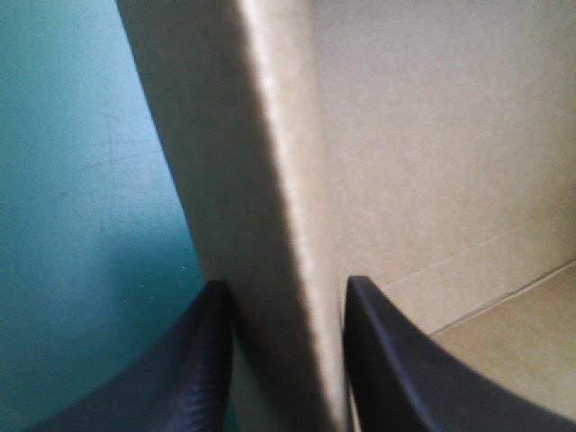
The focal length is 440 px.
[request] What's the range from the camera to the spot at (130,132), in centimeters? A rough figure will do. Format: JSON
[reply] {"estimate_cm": 33}
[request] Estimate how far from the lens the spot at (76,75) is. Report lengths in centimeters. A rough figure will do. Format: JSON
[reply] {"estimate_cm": 33}
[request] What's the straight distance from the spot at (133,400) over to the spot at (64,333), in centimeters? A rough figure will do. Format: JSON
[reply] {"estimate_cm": 25}
